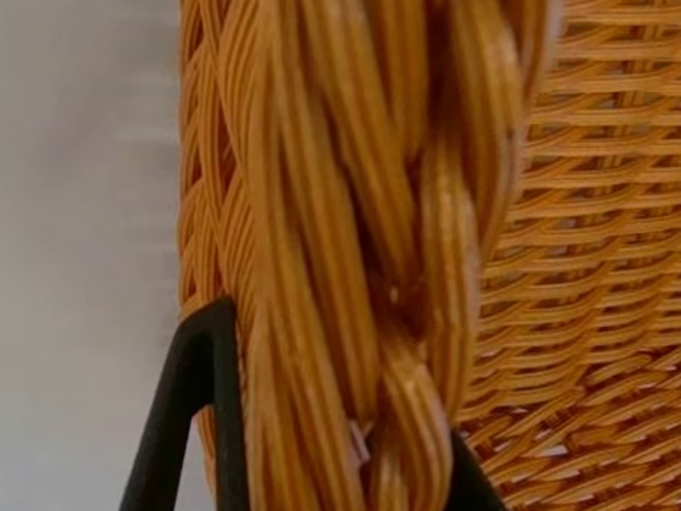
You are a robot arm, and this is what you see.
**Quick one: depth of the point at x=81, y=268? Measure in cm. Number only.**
14.4

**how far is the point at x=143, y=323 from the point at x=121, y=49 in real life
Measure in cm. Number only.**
4.5

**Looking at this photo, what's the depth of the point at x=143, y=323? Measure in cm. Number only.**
15.4

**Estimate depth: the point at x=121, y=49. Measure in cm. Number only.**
13.7

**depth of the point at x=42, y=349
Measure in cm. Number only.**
14.5

